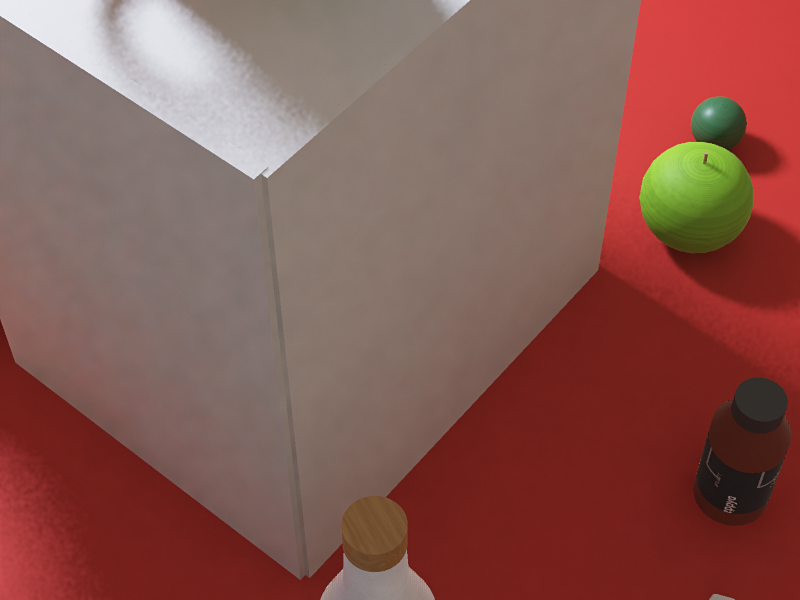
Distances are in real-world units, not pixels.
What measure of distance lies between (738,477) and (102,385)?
0.384m

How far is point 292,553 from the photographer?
0.935 meters

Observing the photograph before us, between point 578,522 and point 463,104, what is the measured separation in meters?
0.316

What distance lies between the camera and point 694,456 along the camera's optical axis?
1007mm

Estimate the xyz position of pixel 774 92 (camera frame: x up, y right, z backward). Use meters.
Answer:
(0.156, 0.282, -1.197)

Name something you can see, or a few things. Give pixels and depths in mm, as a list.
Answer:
- ball (719,122): 1131 mm

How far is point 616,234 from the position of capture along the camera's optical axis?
1.115 m

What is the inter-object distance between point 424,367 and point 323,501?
0.097 metres

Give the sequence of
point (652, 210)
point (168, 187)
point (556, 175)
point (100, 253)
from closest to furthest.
point (168, 187) < point (100, 253) < point (556, 175) < point (652, 210)

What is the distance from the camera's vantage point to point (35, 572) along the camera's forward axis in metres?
0.960

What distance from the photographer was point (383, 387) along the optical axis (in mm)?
892

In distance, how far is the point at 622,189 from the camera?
1140 millimetres

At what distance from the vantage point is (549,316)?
1.064 meters

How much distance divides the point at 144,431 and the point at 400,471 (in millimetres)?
159

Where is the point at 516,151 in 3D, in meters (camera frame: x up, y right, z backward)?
(0.081, 0.063, -0.867)

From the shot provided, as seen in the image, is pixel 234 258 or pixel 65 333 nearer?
pixel 234 258

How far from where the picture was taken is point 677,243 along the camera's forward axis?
3.527 feet

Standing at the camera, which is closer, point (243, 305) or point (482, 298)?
point (243, 305)
